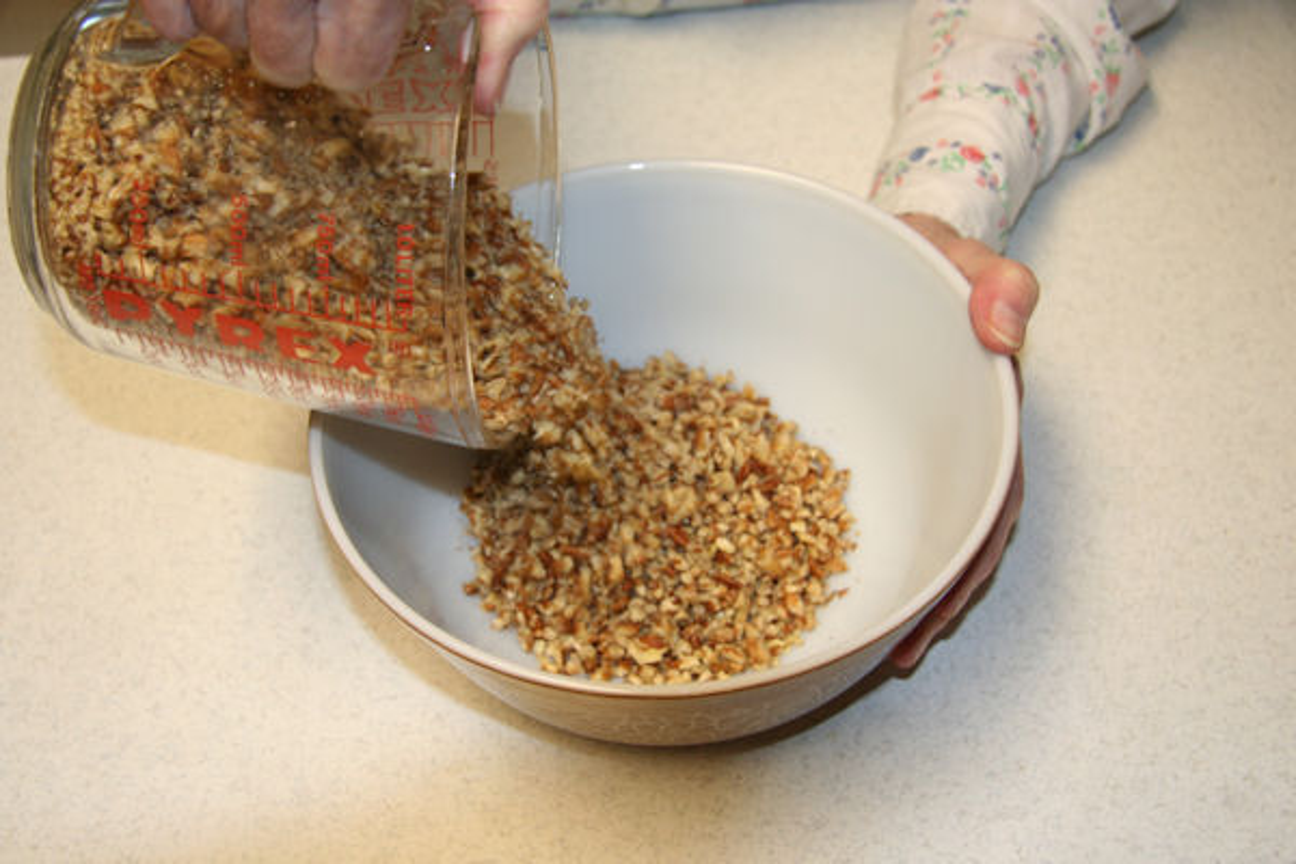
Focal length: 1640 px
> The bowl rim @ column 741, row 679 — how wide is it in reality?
18.6 cm
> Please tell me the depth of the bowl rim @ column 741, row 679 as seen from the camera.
45.0 cm
